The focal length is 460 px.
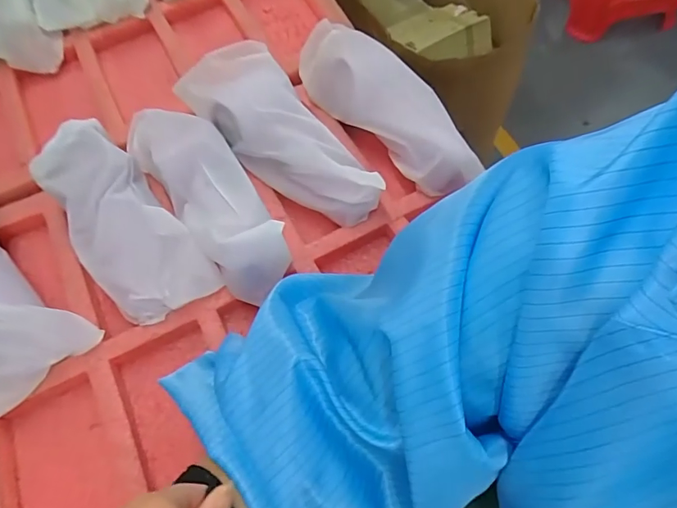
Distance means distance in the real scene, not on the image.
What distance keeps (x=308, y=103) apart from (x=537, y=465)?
345 mm

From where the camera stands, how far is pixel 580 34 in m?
1.45

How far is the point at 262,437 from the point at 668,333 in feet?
0.56

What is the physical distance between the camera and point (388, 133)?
376 mm

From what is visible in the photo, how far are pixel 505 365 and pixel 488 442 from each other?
0.06 metres

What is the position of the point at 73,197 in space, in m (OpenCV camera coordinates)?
(-0.193, -0.042, 0.334)

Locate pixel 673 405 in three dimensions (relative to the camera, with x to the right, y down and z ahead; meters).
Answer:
(0.112, 0.050, 0.153)

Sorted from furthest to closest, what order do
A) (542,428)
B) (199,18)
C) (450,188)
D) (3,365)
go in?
(199,18) → (450,188) → (3,365) → (542,428)

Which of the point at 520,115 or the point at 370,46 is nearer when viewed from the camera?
the point at 370,46

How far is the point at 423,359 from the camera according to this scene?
0.21 metres

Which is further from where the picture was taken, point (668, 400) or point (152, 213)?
point (152, 213)

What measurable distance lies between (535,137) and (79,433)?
67.81 inches

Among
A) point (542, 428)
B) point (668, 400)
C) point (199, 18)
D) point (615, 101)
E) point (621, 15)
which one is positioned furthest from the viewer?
point (615, 101)

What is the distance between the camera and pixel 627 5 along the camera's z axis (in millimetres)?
1363

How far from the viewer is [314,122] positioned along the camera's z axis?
14.27 inches

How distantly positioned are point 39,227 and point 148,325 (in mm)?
149

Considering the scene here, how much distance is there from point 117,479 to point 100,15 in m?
0.45

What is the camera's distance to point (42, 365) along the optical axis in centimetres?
31.0

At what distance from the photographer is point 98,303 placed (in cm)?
35.7

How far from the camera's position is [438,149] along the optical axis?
35.3cm

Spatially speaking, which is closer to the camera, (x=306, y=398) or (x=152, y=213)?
(x=306, y=398)

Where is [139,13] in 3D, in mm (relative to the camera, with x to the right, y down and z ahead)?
(-211, -256, 487)

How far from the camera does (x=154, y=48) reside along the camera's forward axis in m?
0.48
